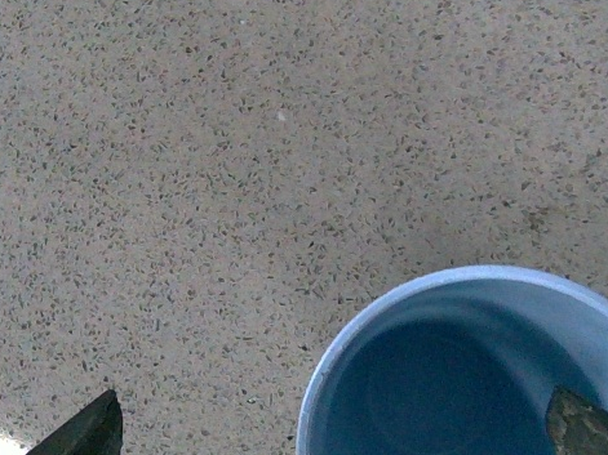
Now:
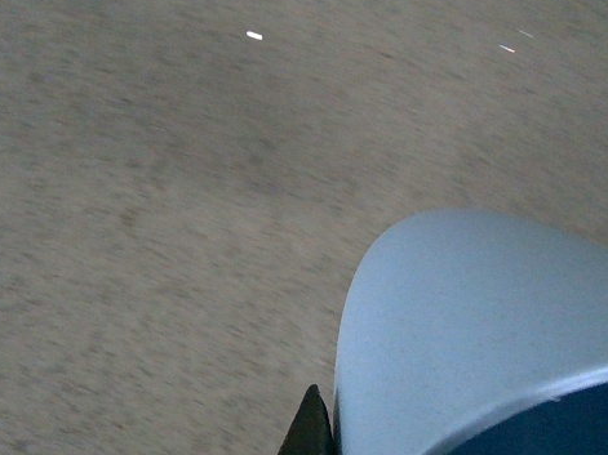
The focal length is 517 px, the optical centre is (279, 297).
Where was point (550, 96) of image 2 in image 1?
out of view
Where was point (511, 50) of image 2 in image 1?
out of view
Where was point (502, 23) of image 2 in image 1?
out of view
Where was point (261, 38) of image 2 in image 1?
out of view
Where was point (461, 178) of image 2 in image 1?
out of view
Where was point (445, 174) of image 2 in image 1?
out of view
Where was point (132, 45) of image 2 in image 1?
out of view
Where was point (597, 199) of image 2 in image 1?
out of view
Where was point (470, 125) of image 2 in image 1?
out of view
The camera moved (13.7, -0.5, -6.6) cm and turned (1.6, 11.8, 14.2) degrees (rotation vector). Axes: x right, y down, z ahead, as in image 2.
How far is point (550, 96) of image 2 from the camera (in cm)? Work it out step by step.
Match in image 1: out of view, so can't triangulate
Depth ≈ 30.0 cm
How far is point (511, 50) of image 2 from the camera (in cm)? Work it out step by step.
Match in image 1: out of view, so can't triangulate
Depth ≈ 30.3 cm
